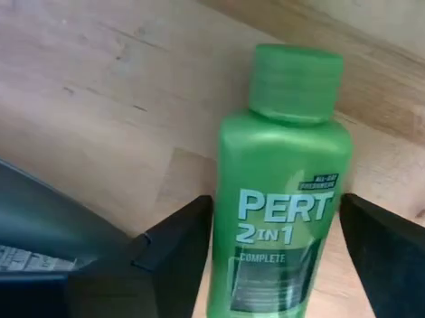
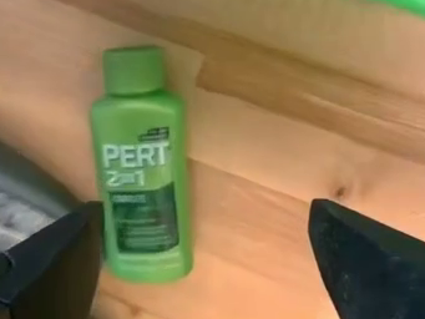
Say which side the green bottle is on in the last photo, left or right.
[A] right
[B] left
B
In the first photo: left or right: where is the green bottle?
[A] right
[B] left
A
